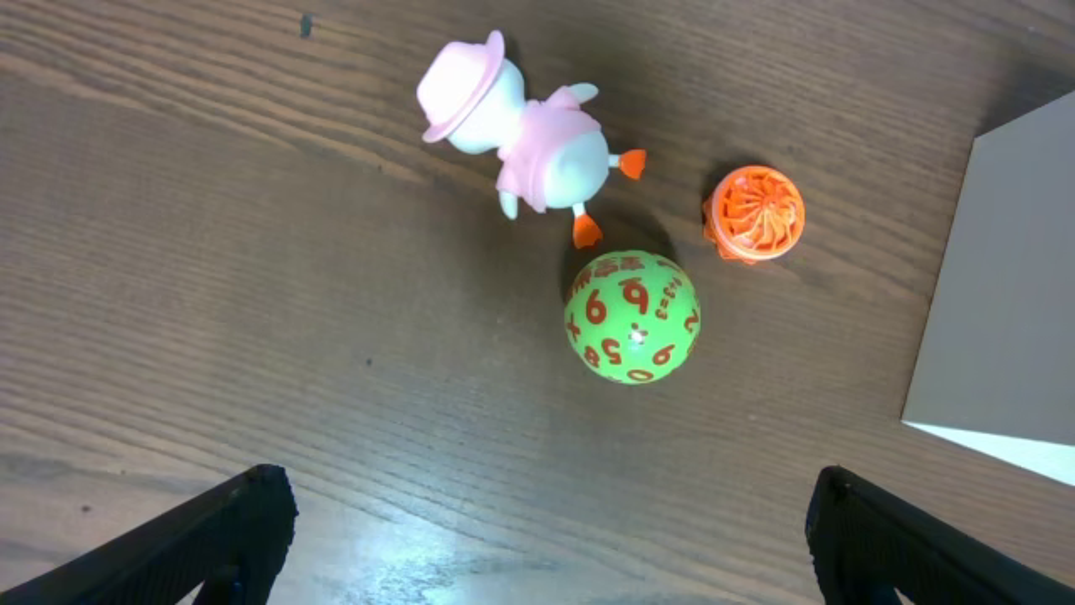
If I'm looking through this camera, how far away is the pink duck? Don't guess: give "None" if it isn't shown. 278 mm
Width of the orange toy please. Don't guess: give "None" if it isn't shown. 54 mm
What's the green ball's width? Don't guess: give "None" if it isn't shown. 62 mm
